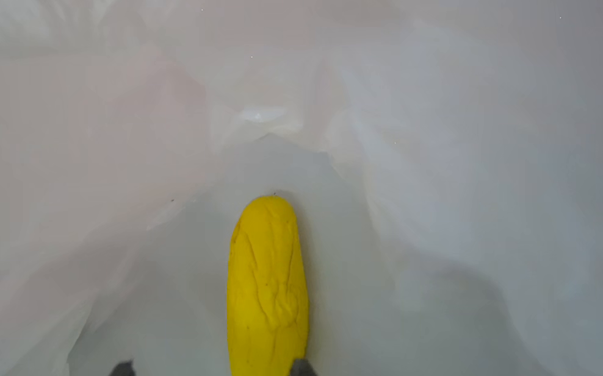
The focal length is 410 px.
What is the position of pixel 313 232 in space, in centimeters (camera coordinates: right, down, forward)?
(0.6, 2.8, 30.2)

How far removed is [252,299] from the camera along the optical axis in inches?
9.77

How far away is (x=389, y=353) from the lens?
0.831 ft

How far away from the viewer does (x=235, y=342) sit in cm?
24.5

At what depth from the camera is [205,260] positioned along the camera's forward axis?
12.82 inches

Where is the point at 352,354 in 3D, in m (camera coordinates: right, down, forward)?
(0.026, 0.089, 0.259)

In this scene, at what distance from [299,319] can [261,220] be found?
2.34 inches

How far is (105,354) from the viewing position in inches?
12.80

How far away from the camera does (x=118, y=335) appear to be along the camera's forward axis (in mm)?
329

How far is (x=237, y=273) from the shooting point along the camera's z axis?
25.8 cm

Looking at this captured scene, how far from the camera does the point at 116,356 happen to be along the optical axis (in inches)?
12.61

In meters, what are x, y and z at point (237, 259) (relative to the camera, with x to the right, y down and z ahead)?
(-0.042, 0.042, 0.262)

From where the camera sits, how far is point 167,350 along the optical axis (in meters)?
0.306
